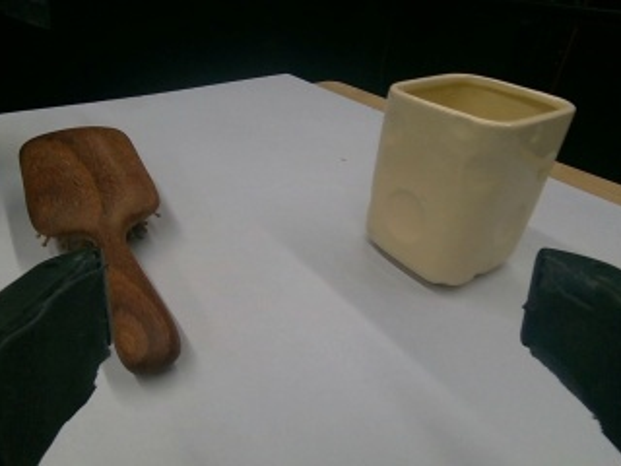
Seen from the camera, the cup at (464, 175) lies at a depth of nine inches.
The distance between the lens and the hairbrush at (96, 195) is ten inches.
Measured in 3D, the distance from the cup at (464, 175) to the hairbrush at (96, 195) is nine inches.
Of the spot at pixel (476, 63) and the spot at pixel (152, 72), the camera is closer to the spot at pixel (152, 72).
